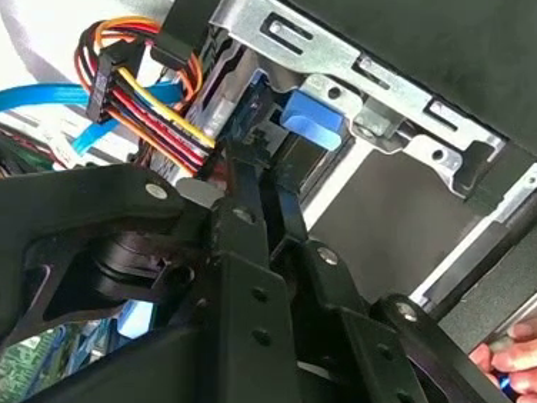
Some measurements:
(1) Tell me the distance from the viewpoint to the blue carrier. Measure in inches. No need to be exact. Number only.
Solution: 6
